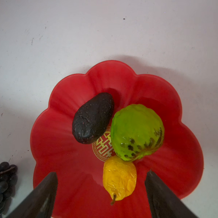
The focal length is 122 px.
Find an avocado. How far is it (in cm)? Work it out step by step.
Pixel: (93, 118)
Edge pixels: (80, 143), (103, 92)
Size in the image = √((103 − 80)² + (143 − 92)²) = 56 px
Physical size ≈ 8.7 cm
Depth = focal length × physical size ÷ size in the image = 122 × 8.7 ÷ 56 = 19.0 cm
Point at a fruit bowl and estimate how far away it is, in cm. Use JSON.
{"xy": [179, 131], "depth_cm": 16.4}
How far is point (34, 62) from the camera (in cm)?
32.0
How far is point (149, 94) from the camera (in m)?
0.198
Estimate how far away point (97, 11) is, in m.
0.300
